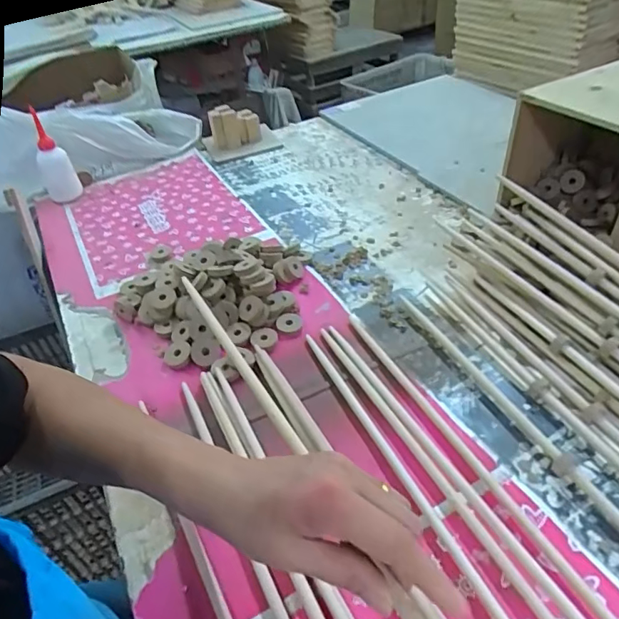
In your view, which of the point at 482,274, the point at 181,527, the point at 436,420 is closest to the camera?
the point at 181,527

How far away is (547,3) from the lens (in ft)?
3.467

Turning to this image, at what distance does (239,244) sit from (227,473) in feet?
1.715

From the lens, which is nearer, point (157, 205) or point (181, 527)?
point (181, 527)

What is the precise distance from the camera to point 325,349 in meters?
0.623

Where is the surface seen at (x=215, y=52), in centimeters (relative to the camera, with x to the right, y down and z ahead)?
(-48.5, -132.9, 257.0)

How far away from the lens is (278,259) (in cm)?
73.4

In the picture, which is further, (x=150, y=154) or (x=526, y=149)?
(x=150, y=154)

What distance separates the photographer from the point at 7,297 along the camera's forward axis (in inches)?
45.51

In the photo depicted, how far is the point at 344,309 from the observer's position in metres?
0.684

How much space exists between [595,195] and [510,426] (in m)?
0.421

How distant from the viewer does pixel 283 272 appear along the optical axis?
727 millimetres

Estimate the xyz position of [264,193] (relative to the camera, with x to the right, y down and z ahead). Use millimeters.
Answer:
(-87, -227, 972)

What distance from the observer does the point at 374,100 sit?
126.8cm

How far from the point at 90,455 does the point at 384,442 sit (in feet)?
0.938

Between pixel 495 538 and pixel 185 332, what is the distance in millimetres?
425

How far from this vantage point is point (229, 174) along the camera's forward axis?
1042mm

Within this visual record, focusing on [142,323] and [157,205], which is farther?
[157,205]

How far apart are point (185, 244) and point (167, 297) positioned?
7.16 inches

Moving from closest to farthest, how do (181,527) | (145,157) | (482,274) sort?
1. (181,527)
2. (482,274)
3. (145,157)

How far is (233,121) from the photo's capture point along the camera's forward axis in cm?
109.0

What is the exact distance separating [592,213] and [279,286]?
0.484 metres

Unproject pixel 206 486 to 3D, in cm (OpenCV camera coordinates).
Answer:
(-6.3, 10.9, 30.6)
